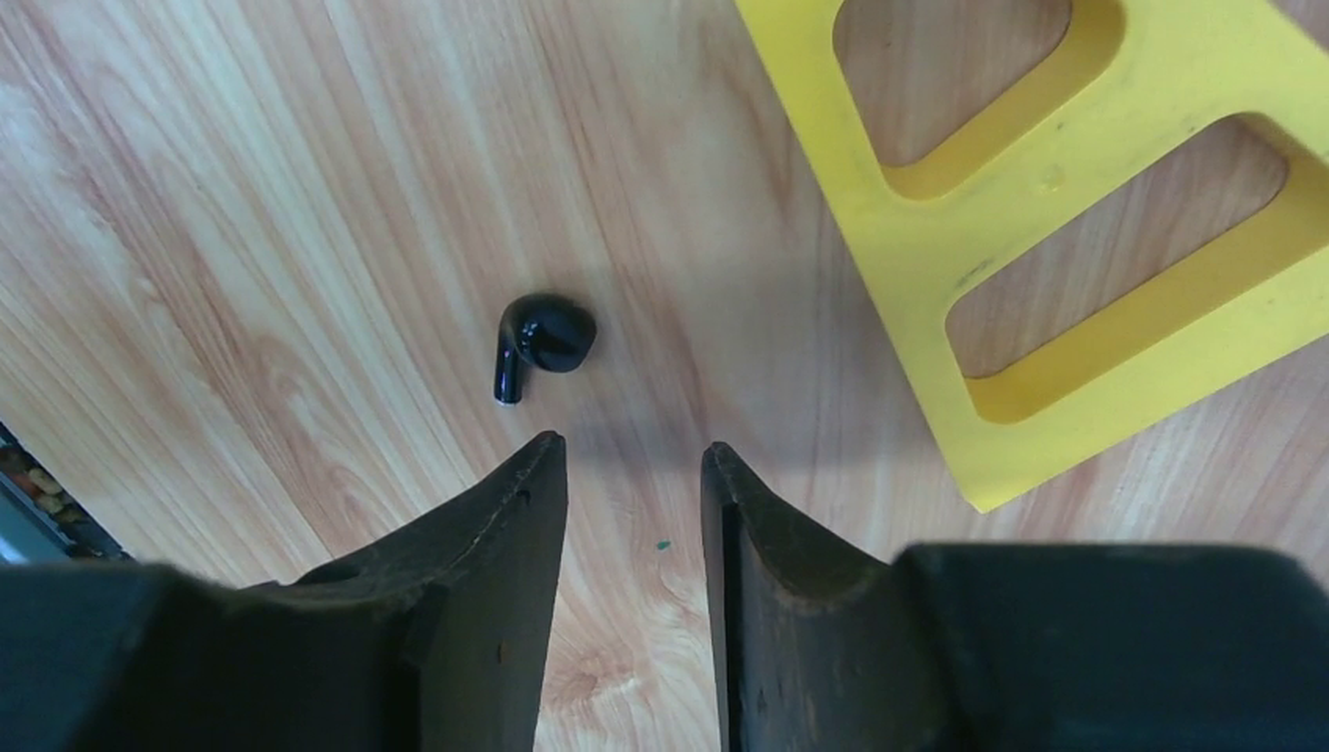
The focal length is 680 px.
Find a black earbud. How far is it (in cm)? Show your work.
Location: (544, 340)
Endpoints: (498, 346), (586, 354)
Apparent span = sqrt((586 - 498)^2 + (354 - 346)^2) = 88 px
Actual span: about 1.8 cm
Distance from the camera = focal length * actual span / apparent span = 680 * 1.8 / 88 = 13.9 cm
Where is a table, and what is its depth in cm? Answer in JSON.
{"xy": [235, 235], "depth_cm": 13.0}
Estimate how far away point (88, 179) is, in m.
0.124
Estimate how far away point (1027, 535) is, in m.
0.178
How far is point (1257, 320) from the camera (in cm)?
12.0
